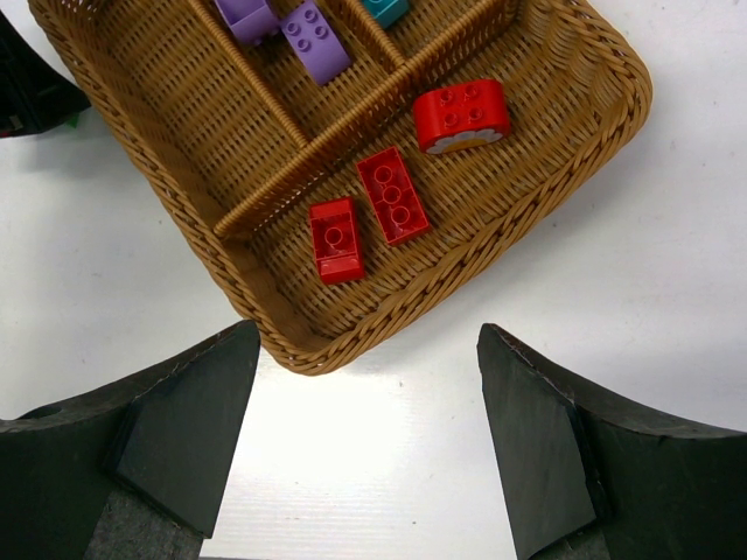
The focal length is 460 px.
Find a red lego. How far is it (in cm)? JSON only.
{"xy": [465, 116], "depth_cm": 29.9}
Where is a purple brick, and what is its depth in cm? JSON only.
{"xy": [307, 29], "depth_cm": 34.0}
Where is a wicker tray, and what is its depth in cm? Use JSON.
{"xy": [237, 140], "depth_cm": 37.0}
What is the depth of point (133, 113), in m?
0.344
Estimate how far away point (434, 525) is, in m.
0.341
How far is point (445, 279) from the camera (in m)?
0.288
